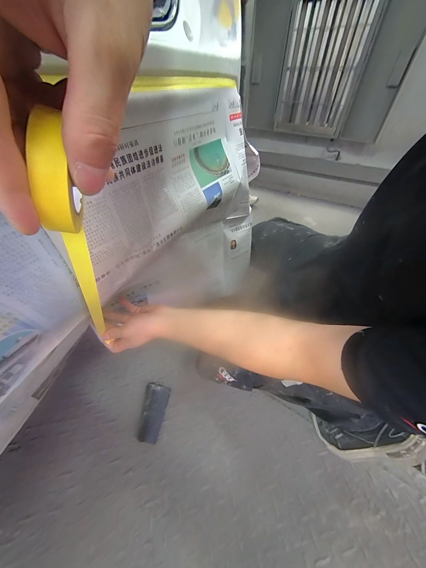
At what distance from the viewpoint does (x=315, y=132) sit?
51.10 inches

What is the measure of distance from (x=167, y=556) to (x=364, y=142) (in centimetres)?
184.1

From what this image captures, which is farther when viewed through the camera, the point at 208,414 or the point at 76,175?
the point at 208,414

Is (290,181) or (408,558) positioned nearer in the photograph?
(408,558)

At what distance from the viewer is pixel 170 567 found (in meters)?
0.395

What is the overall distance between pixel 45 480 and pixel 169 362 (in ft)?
1.238

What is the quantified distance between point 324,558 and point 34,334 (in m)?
0.662

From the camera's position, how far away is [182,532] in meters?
0.428

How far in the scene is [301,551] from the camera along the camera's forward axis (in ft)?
1.371

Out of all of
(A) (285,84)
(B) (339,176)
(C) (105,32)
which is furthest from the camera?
(B) (339,176)

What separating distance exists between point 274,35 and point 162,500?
1.996 m

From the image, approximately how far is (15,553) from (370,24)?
2.102 meters

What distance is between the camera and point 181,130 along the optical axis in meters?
0.313

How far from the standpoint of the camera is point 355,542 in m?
0.426

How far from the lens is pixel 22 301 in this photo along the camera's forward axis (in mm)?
202

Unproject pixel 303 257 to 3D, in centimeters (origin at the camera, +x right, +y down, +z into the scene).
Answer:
(23.2, -6.8, 54.1)

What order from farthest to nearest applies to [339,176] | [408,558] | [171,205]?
[339,176] → [408,558] → [171,205]

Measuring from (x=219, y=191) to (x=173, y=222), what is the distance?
12.9 cm

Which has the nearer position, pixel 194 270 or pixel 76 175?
pixel 76 175

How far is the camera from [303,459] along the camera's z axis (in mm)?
518

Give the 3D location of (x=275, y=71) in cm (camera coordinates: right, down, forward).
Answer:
(38.2, -129.6, 127.8)

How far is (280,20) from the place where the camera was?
42.99 inches

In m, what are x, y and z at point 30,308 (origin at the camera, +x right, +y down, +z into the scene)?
(-0.183, 0.024, 0.210)
